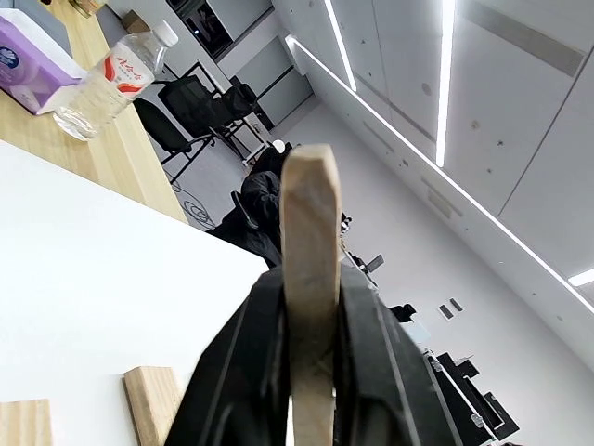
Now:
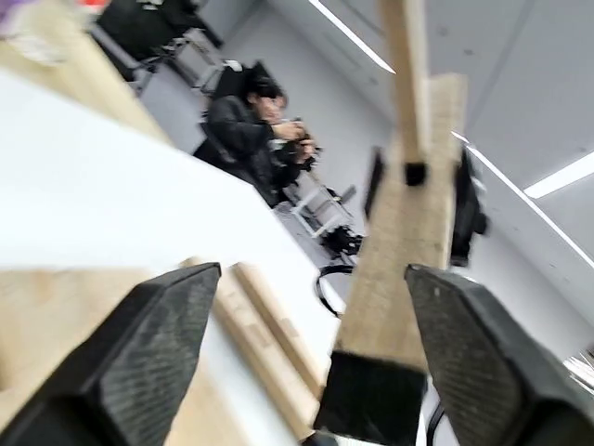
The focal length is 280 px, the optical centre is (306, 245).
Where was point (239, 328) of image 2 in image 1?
out of view
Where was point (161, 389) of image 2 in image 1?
on the gripper
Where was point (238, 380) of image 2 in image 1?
out of view
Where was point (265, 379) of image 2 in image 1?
out of view
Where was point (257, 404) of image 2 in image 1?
out of view
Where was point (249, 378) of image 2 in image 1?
out of view
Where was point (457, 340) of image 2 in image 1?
on the gripper
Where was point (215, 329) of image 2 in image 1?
out of view
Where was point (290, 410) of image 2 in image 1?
out of view
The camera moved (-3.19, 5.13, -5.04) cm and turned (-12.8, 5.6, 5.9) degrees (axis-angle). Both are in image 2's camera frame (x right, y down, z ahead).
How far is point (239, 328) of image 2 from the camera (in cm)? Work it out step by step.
In image 1: out of view, so can't triangulate
Depth by eye ≈ 29.1 cm
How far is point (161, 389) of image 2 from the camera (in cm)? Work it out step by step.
In image 1: it moves with the camera, so can't triangulate
Depth by eye ≈ 6.4 cm
